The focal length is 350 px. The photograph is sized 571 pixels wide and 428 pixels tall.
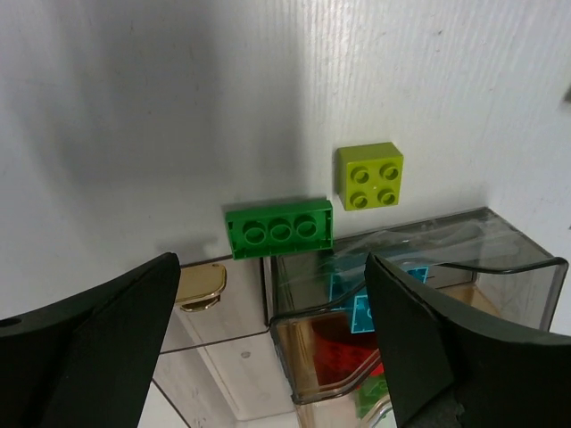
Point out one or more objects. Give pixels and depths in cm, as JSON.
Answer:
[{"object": "green brick", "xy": [279, 228], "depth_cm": 21.7}, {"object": "yellow-green brick", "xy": [369, 176], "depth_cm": 18.5}]

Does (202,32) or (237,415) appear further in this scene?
(237,415)

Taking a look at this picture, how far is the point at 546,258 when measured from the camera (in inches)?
7.22

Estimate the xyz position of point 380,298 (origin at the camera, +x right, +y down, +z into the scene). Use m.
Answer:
(0.034, 0.028, 0.124)

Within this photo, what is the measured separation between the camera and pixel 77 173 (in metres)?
0.191

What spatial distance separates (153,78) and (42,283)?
163mm

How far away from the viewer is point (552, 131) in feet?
0.679

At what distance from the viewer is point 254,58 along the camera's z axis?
16.7cm

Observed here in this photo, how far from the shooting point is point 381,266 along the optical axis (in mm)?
124

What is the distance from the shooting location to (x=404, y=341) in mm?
99

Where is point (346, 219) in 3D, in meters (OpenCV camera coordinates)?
(0.040, 0.000, 0.229)

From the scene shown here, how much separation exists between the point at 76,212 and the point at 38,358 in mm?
163

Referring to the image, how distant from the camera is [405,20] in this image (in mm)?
164

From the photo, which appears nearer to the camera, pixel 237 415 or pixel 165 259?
pixel 165 259

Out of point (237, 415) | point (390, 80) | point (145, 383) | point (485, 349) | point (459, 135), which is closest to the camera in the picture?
point (485, 349)

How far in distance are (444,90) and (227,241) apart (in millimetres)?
155

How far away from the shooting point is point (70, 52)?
0.514ft

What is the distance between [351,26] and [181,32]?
7.9 centimetres
